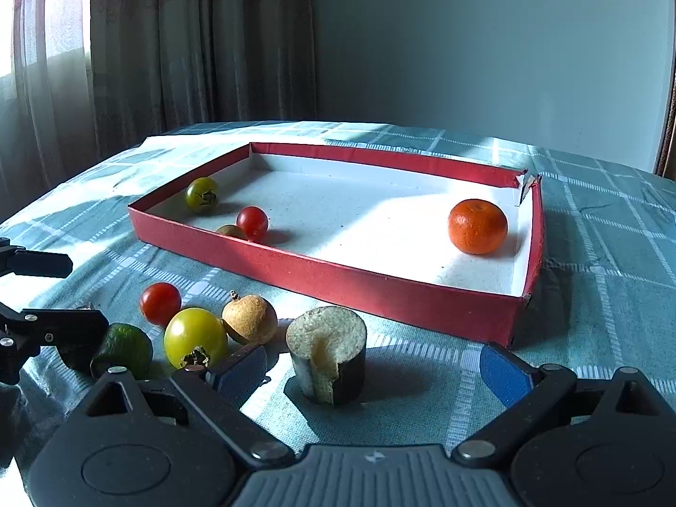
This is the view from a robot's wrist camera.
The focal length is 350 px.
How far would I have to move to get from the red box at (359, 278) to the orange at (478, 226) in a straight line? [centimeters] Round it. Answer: About 10 cm.
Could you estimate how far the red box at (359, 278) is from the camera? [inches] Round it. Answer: Depth: 7 in.
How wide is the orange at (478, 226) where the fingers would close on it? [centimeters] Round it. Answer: roughly 4 cm
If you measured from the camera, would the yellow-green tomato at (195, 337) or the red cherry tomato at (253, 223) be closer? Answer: The yellow-green tomato sits closer.
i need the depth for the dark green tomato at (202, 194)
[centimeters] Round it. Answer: 29 cm, roughly.
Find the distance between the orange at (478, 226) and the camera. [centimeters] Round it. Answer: Close to 23 cm.
